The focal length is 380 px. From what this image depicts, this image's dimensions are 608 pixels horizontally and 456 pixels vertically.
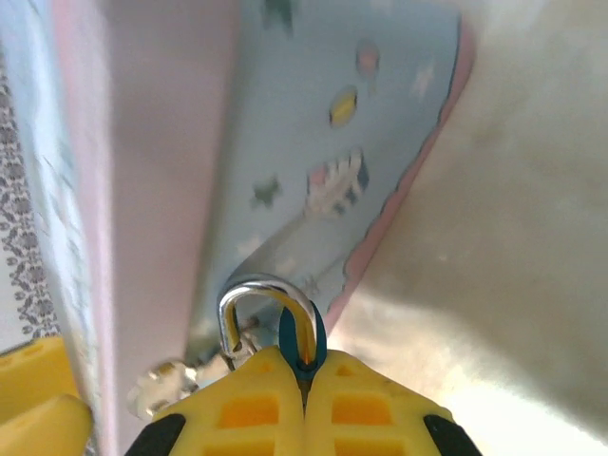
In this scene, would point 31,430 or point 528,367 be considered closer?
point 528,367

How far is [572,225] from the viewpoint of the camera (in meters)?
0.071

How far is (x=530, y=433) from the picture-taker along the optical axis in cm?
8.5

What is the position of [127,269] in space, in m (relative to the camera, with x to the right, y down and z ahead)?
(-0.030, 0.006, 0.063)

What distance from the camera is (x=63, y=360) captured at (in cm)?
17.5

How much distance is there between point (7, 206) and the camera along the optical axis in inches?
24.39

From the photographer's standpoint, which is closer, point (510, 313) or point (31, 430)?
point (510, 313)

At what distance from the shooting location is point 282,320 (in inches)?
3.63

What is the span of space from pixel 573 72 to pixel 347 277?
72 millimetres

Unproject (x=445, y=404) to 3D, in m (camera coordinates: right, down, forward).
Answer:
(0.039, 0.048, 0.102)

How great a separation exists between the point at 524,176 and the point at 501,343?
39 mm

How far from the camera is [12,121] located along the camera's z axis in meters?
0.628

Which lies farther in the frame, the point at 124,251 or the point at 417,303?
the point at 417,303

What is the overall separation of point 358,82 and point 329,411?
5.8 centimetres

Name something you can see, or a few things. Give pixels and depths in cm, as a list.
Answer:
- padlock [302, 344]: 8.6 cm

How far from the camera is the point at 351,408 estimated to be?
72 mm

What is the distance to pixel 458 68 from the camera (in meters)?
0.079

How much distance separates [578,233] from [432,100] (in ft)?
0.128
